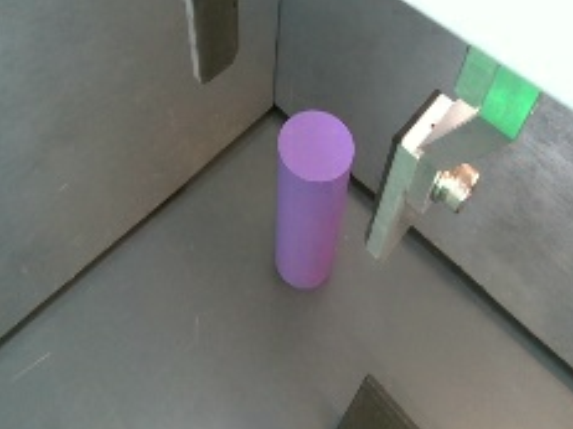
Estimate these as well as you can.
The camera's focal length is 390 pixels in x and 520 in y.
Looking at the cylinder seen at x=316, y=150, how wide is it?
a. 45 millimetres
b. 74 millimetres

a. 45 millimetres

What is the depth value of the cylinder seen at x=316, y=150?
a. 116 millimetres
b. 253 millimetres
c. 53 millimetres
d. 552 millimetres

b. 253 millimetres

